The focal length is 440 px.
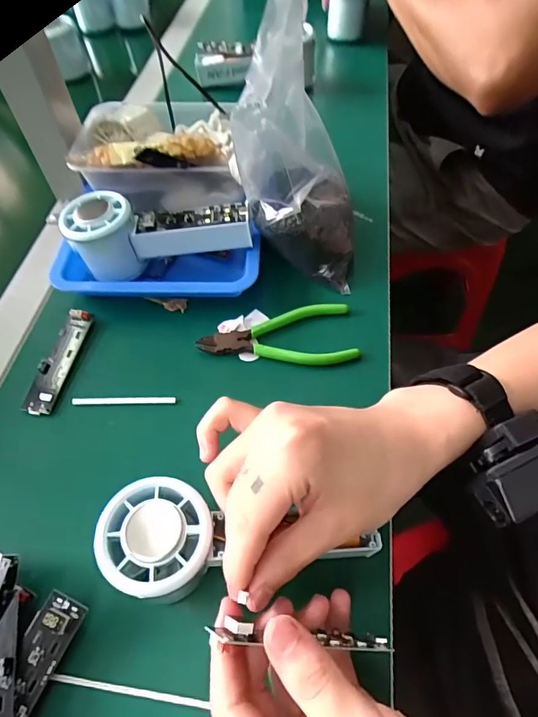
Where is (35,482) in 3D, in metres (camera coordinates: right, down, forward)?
(-0.161, 0.085, 0.303)

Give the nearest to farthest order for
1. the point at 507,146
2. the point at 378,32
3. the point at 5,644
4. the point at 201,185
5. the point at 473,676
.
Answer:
the point at 5,644, the point at 473,676, the point at 201,185, the point at 507,146, the point at 378,32

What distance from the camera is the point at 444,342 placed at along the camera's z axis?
108.0 cm

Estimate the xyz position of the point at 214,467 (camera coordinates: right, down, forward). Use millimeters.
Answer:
(-30, 59, 241)

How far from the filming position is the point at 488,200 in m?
0.695

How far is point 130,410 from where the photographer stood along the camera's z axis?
0.328 m

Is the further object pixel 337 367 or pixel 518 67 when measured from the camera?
pixel 518 67

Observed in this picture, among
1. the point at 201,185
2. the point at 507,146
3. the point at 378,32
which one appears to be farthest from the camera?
the point at 378,32

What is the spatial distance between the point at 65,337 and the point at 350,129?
486 millimetres

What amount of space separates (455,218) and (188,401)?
0.586 metres

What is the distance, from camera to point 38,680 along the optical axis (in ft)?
0.743

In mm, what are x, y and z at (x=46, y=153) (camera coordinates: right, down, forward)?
(-207, -191, 410)

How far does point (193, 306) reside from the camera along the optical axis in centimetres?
38.0

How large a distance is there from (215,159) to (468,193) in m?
0.471

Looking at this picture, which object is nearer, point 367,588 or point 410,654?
point 367,588

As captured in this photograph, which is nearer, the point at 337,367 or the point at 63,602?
the point at 63,602

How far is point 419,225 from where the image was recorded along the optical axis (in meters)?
0.719

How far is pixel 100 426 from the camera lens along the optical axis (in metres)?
0.323

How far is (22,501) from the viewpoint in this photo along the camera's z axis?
0.295 m

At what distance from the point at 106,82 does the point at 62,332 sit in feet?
2.055

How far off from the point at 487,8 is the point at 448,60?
0.053 m

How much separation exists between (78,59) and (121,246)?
0.462 meters

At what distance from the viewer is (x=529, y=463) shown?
8.81 inches
